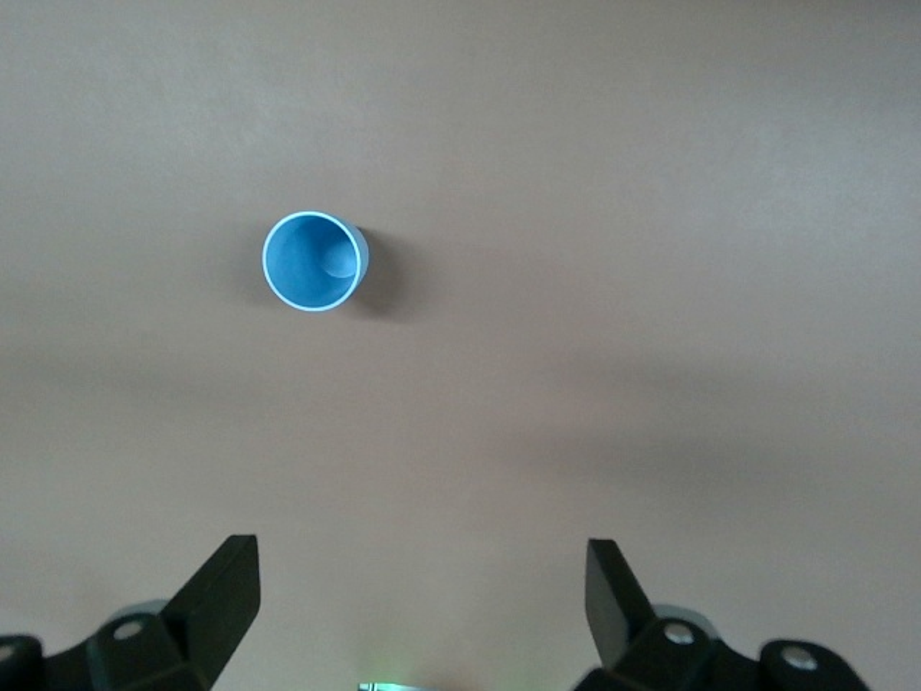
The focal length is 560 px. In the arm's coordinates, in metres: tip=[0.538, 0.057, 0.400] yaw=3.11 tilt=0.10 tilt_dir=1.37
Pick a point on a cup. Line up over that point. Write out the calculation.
Cup: at (314, 252)
Going straight down, the gripper lands at: (455, 324)
Error right in the picture ≈ -0.132 m
Error up in the picture ≈ 0.073 m
Picture right, in the arm's axes = (cos(yaw), sin(yaw)) = (cos(3.11), sin(3.11)) = (-1.000, 0.032)
Picture up, in the arm's axes = (-sin(yaw), cos(yaw)) = (-0.032, -1.000)
Move = error right · picture right + error up · picture up = -0.132 · (-1.000, 0.032) + 0.073 · (-0.032, -1.000) = (0.130, -0.077) m
Goal = tip + move = (0.538, 0.057) + (0.130, -0.077) = (0.668, -0.020) m
Length of the move = √(0.130² + (-0.077)²) = 0.151 m
Lined up before the move (within 0.02 m)? 0.151 ≥ 0.02, so no
